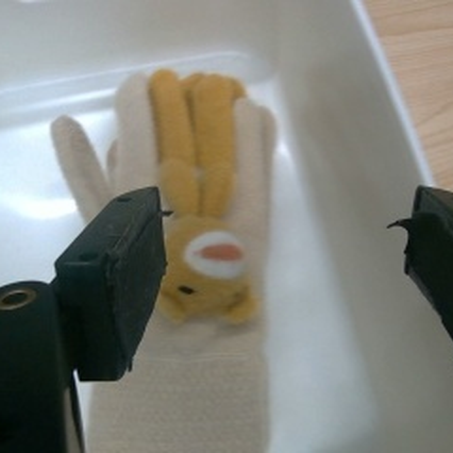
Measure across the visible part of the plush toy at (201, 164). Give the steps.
Physical size ≈ 12.2 cm
Edges: (198, 74), (208, 314)
Size in pixels = √((208 - 198)² + (314 - 74)²) = 240 px
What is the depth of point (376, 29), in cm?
27.0
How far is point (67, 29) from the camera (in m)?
0.22
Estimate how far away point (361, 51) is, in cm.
25.0
